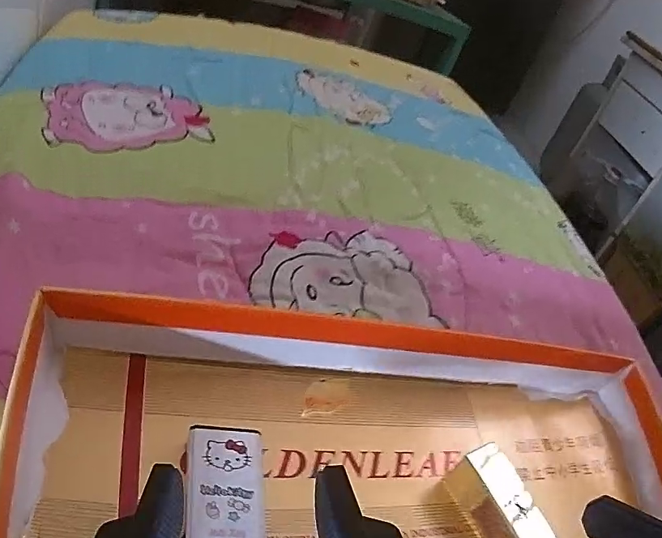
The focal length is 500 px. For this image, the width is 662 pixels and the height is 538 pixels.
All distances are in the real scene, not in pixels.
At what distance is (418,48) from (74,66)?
76.80 inches

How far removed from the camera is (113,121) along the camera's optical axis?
0.982 ft

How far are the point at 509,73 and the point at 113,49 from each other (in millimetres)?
2224

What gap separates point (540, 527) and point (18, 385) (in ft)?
0.618

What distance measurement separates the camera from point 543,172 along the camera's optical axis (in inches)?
71.41

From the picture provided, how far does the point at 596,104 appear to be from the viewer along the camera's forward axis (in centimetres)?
149.2

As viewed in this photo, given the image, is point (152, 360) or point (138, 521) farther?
point (152, 360)

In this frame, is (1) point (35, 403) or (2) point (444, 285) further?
(2) point (444, 285)

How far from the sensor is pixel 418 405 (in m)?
0.209

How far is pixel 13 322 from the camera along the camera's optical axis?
0.170 meters

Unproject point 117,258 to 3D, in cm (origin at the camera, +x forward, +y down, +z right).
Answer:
(21.4, -0.7, -9.6)

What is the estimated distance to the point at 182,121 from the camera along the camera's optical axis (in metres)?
0.322

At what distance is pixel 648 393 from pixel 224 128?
0.313m

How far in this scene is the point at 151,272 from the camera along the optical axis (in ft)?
0.701

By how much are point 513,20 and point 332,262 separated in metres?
2.241

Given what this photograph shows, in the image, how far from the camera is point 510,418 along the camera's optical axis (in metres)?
0.224

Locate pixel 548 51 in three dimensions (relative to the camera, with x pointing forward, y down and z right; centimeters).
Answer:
(210.5, -107.5, 107.1)

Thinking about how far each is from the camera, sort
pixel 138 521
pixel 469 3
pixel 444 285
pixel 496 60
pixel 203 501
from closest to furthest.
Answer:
pixel 138 521 → pixel 203 501 → pixel 444 285 → pixel 469 3 → pixel 496 60

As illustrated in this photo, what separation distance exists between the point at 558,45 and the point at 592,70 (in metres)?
0.230

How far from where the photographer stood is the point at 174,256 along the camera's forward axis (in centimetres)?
22.6

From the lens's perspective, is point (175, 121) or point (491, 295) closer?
point (491, 295)

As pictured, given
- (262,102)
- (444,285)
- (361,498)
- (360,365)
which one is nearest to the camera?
(361,498)

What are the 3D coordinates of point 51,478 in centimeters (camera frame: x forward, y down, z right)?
(13.3, 6.6, -8.9)
